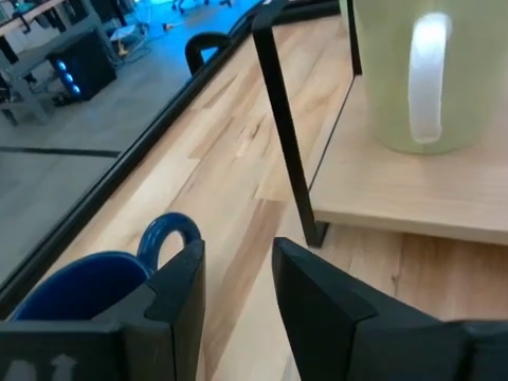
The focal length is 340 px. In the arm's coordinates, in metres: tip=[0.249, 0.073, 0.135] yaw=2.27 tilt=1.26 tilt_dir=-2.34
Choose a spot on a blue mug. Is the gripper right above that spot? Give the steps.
Blue mug: pixel (90, 285)
Spot straight below the gripper: below the picture
Offset right in the picture ≈ -0.117 m
Offset up in the picture ≈ 0.069 m
Picture right, in the arm's axes = (cos(yaw), sin(yaw)) = (cos(2.27), sin(2.27)) = (-0.644, 0.765)
Picture up, in the arm's axes = (-sin(yaw), cos(yaw)) = (-0.765, -0.644)
Move = offset right × picture right + offset up × picture up = -0.117 × (-0.644, 0.765) + 0.069 × (-0.765, -0.644) = (0.023, -0.134) m
New position = tip + move = (0.249, 0.073) + (0.023, -0.134) = (0.272, -0.061) m
Length of the move = √(0.023² + (-0.134)²) = 0.136 m
Lined up (within 0.02 m)? 0.136 ≥ 0.02, so no
